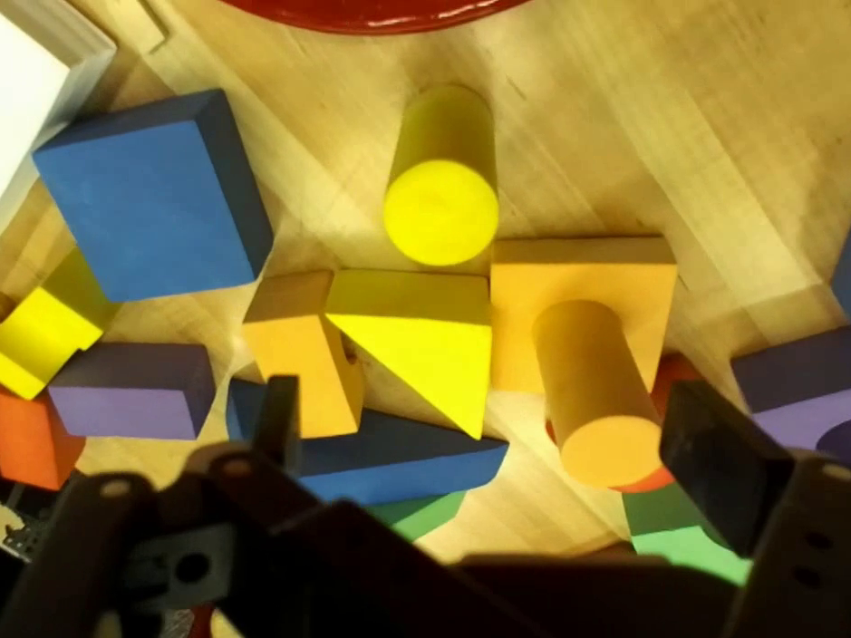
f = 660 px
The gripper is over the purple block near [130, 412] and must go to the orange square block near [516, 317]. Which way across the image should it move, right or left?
right

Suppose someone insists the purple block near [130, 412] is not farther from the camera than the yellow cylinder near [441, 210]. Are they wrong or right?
wrong

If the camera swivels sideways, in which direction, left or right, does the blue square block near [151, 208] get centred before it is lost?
left

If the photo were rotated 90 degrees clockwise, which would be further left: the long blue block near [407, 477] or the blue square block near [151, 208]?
the long blue block

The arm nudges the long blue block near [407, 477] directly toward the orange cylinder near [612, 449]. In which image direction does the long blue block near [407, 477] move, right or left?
right

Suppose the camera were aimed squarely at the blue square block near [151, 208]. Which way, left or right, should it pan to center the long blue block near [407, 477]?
right

